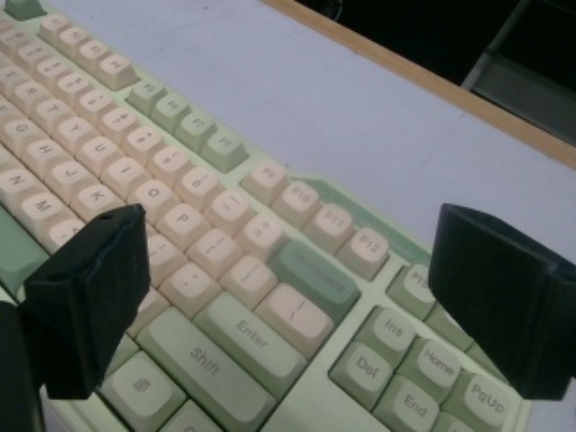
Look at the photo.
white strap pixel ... No white strap visible
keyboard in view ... Yes
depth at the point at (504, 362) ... 7.7 cm
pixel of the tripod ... Not in view
